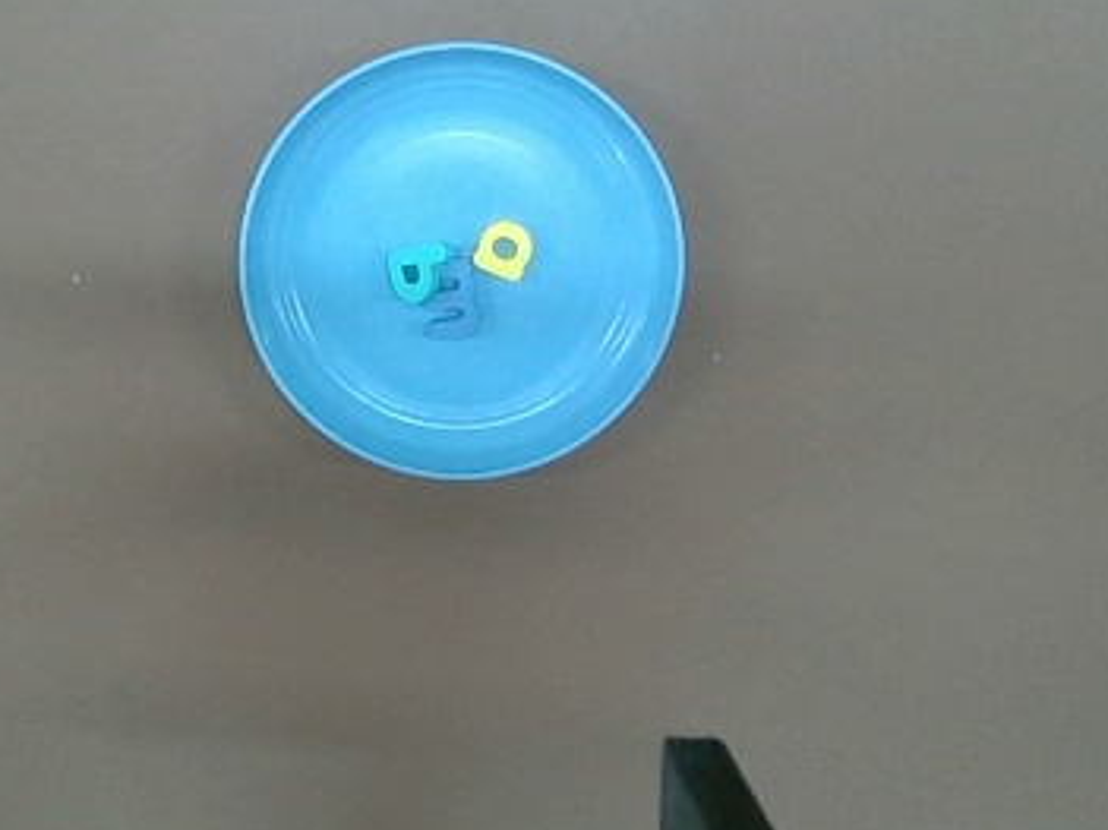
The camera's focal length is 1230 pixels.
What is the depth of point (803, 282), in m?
0.565
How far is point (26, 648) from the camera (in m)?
0.615
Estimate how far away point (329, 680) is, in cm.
61.3
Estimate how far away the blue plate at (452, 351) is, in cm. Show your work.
Real span ≈ 19.7 cm
Edge pixels: (306, 416), (618, 104)
Span in the image = √((618 - 306)² + (416 - 104)²) = 441 px
Depth = focal length × real span / span in the image = 1230 × 19.7 / 441 = 54.9 cm
